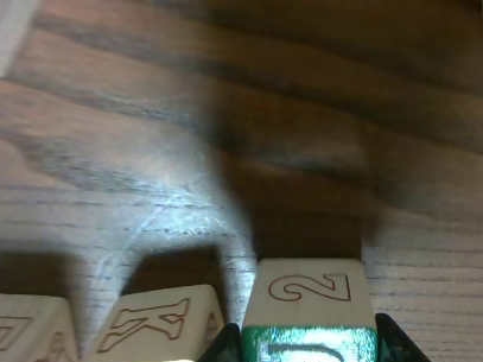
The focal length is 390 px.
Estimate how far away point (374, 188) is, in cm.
10.5
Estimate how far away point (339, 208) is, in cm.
10.7
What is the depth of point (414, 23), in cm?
9.0
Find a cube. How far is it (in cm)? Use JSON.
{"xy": [309, 328], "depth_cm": 8.2}
